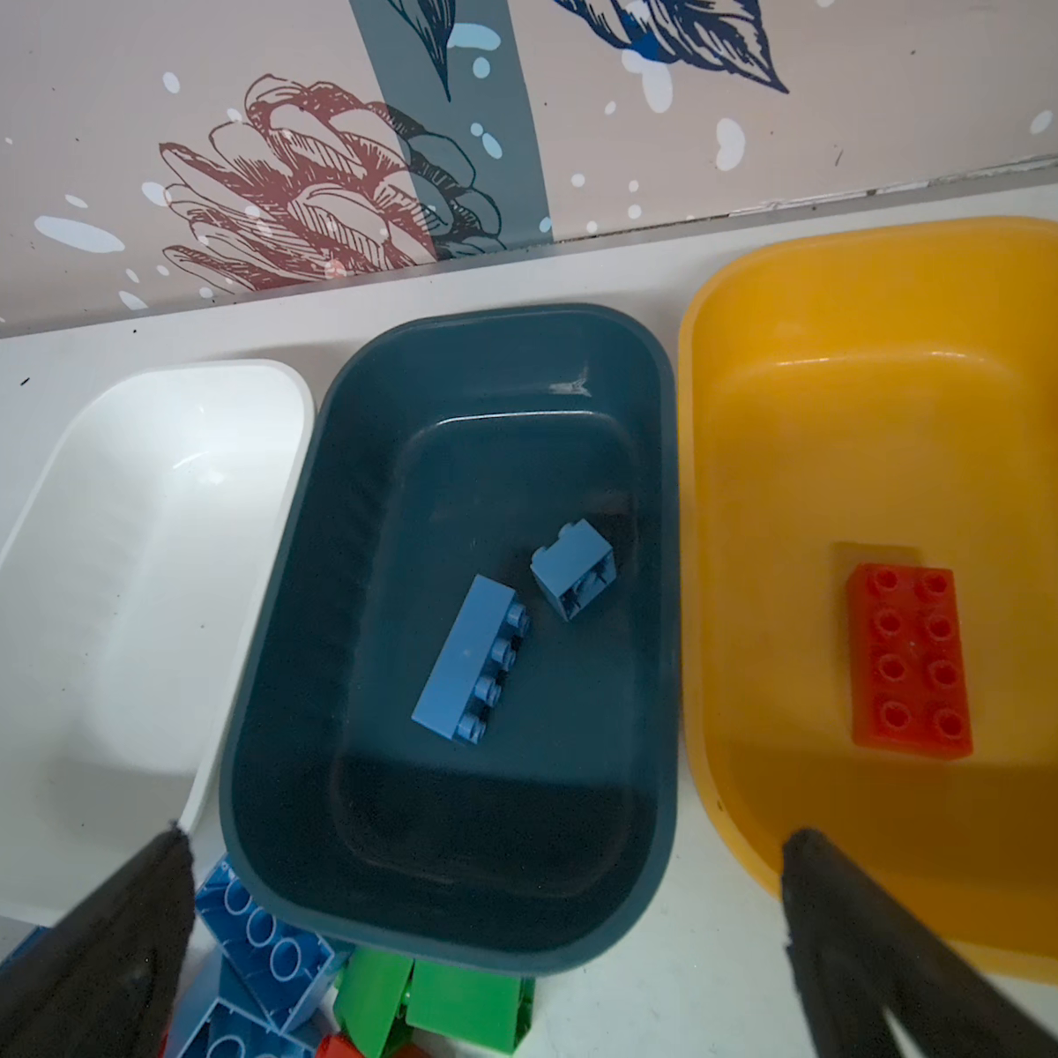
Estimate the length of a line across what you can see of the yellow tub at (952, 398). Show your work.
True span ≈ 24.5 cm
Opposite edges: (1002, 218), (1016, 973)
Span in the image = sqrt((1016 - 1002)^2 + (973 - 218)^2) = 755 px
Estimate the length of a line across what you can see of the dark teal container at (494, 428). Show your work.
True span ≈ 24.4 cm
Opposite edges: (440, 960), (469, 313)
Span in the image = sqrt((469 - 440)^2 + (960 - 313)^2) = 648 px
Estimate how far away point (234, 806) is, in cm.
21.5
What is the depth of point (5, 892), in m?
0.230
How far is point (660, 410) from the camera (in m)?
0.240
